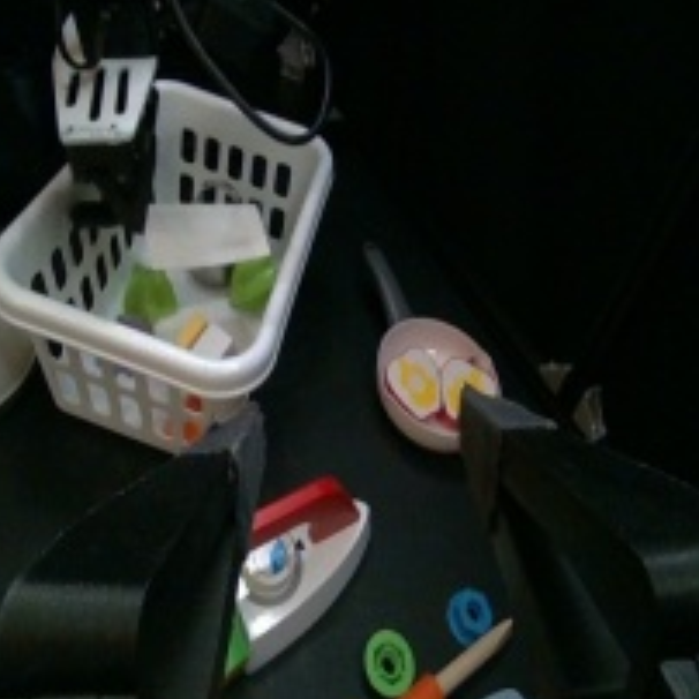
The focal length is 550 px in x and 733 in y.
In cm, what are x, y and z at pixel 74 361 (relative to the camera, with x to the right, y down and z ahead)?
(-19.7, 0.6, 38.2)

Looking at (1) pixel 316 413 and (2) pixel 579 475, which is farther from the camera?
(1) pixel 316 413

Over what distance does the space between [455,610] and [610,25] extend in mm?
370

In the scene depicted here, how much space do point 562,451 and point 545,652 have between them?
30mm

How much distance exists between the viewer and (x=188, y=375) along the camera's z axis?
34.1 cm

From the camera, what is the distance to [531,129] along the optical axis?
535mm

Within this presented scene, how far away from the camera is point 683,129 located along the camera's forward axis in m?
0.41

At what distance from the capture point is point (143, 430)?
405mm

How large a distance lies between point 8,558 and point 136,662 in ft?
1.11

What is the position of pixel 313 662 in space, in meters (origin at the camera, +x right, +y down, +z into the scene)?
(-0.023, 0.150, 0.345)

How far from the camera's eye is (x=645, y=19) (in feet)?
1.39

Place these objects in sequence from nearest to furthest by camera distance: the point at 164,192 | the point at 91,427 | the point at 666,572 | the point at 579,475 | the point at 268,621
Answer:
1. the point at 666,572
2. the point at 579,475
3. the point at 268,621
4. the point at 91,427
5. the point at 164,192

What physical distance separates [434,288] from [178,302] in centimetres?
28.4

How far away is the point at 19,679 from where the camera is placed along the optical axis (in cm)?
6.9

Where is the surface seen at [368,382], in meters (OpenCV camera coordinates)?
(0.017, 0.023, 0.504)

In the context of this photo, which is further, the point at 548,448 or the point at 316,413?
the point at 316,413

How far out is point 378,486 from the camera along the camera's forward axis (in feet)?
1.44

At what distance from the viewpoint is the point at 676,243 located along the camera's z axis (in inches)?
17.22

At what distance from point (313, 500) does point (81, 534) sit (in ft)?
0.86

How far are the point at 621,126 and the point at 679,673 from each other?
460 millimetres

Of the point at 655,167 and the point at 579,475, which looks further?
the point at 655,167

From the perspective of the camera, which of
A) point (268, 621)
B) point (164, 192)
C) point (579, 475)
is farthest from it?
point (164, 192)

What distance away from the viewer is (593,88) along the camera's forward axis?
0.47 metres
